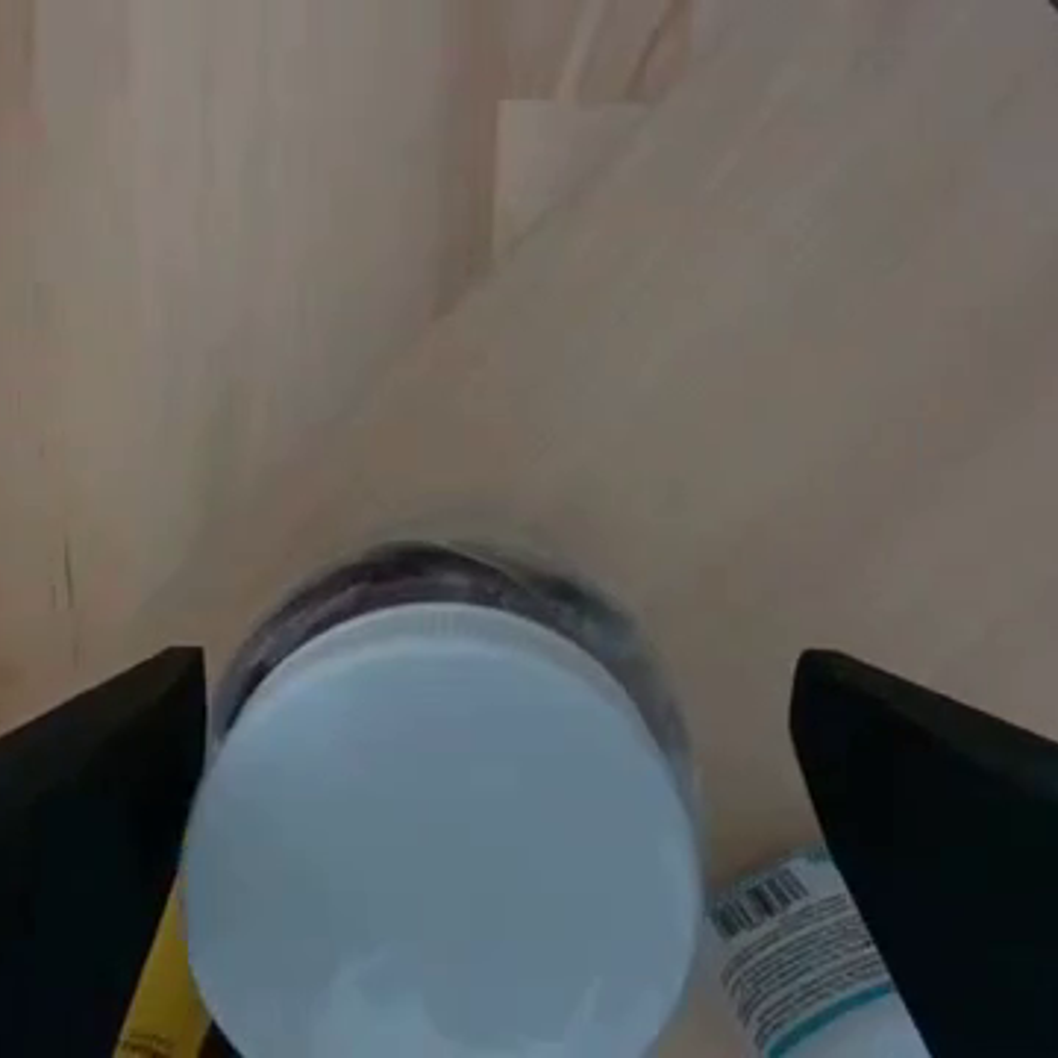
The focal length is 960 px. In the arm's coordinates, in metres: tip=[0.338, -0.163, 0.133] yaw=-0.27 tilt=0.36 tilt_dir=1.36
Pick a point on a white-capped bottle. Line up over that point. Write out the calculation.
White-capped bottle: pixel (439, 839)
Where the gripper would land: (517, 703)
Error right in the picture ≈ -0.009 m
Error up in the picture ≈ -0.008 m
Picture right, in the arm's axes = (cos(yaw), sin(yaw)) = (cos(-0.27), sin(-0.27)) = (0.964, -0.267)
Picture up, in the arm's axes = (-sin(yaw), cos(yaw)) = (0.267, 0.964)
Move = error right × picture right + error up × picture up = -0.009 × (0.964, -0.267) + (-0.008) × (0.267, 0.964) = (-0.011, -0.005) m
Goal = tip + move = (0.338, -0.163) + (-0.011, -0.005) = (0.327, -0.168) m
Length of the move = √((-0.011)² + (-0.005)²) = 0.012 m
Already lined up (within 0.02 m)? 0.012 < 0.02, so yes
